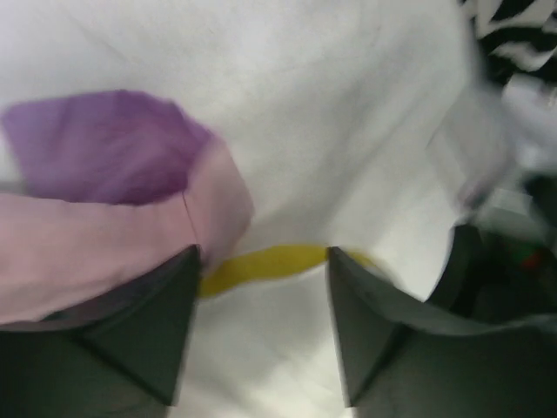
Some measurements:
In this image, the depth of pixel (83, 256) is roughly 18.7 centimeters.
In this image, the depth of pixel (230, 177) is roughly 22.0 centimeters.
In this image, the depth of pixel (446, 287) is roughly 16.3 centimeters.
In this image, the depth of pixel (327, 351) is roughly 31.4 centimeters.
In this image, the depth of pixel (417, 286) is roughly 37.5 centimeters.
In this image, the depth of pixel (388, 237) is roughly 32.8 centimeters.
